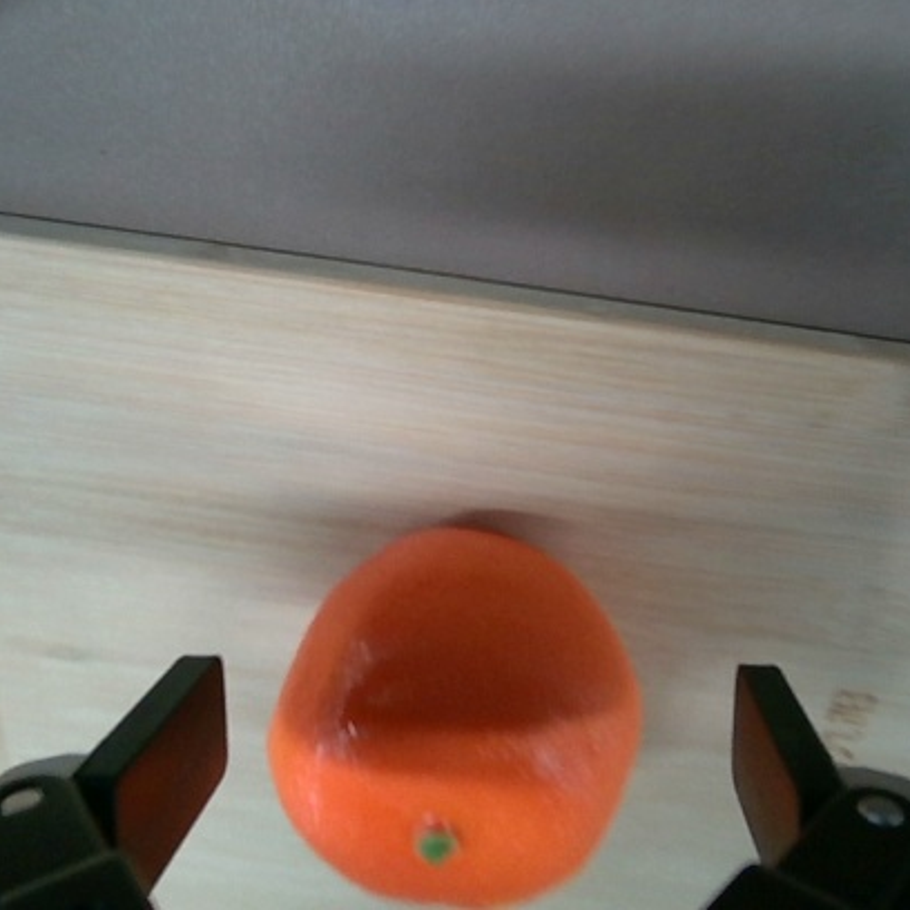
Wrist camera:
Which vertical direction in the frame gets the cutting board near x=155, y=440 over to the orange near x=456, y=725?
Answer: down
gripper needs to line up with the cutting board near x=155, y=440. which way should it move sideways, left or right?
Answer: left
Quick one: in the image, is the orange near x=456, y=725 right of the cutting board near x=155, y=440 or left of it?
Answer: right
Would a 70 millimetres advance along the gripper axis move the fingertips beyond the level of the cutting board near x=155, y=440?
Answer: yes
